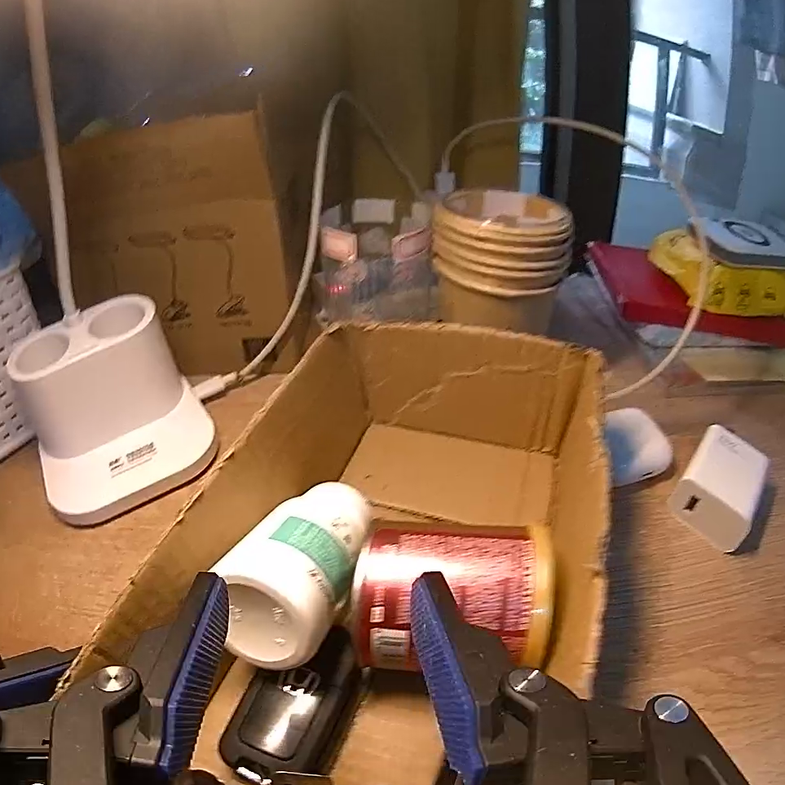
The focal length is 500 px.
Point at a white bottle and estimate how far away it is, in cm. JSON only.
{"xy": [287, 575], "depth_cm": 14.9}
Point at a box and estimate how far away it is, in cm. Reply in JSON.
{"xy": [459, 424], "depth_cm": 25.5}
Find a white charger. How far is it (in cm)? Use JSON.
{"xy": [717, 494], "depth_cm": 18.6}
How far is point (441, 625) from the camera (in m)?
0.10
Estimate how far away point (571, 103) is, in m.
0.35
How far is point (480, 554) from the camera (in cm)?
14.8
